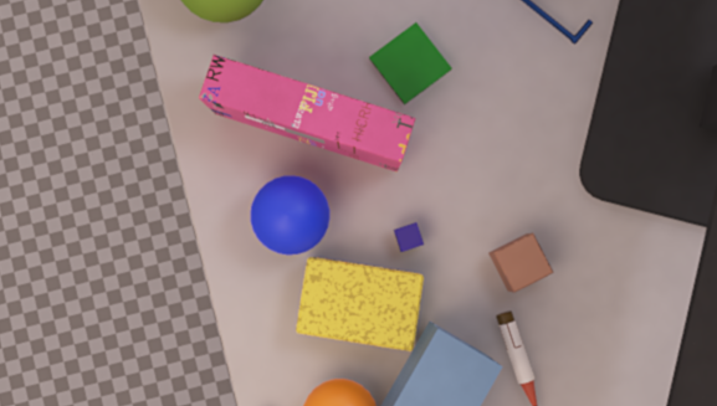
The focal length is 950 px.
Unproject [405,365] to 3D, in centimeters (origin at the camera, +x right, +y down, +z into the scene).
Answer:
(4.0, 13.7, 80.9)

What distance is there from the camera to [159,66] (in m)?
0.84

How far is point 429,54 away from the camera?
0.83 meters

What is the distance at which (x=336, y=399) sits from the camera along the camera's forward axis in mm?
768

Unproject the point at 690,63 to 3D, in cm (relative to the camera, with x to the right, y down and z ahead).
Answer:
(28.9, -12.1, 82.7)

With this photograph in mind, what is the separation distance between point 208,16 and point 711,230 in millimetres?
434

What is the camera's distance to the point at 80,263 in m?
1.77

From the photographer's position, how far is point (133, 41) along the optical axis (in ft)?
5.89

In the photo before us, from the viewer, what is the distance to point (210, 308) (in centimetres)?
176.8

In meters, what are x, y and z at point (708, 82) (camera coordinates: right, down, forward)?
(0.304, -0.105, 0.827)

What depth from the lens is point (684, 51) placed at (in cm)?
82.8

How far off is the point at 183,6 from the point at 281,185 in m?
0.20

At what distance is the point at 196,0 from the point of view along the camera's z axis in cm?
77.7

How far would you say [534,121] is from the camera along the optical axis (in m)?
0.83
